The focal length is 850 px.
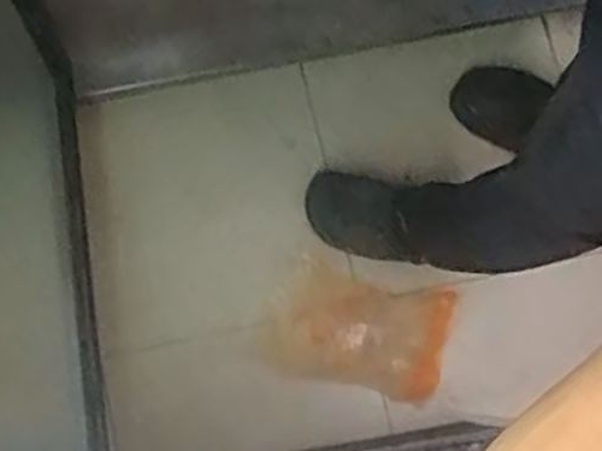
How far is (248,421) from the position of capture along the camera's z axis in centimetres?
117.7

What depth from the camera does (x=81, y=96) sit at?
1.147m

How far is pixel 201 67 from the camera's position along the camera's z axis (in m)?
1.205

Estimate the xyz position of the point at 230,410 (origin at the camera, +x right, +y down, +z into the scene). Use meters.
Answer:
(-0.097, 0.256, 1.179)

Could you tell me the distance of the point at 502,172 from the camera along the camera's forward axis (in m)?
1.226

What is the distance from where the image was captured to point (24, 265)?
1.123 m

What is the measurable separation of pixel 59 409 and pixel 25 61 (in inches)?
18.54

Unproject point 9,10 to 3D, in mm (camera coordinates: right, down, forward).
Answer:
(-372, -276, 1056)

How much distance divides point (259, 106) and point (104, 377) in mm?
449

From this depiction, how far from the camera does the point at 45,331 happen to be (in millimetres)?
1150

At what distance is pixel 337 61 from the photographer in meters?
1.275

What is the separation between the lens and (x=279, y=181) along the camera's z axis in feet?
4.171

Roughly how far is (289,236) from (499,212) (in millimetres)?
296

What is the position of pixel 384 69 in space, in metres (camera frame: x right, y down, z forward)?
(0.122, -0.229, 1.259)

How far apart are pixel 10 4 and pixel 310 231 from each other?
0.525m

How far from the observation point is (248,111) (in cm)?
125.1

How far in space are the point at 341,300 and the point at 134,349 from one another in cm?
30.5

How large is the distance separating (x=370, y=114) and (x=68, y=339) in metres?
0.540
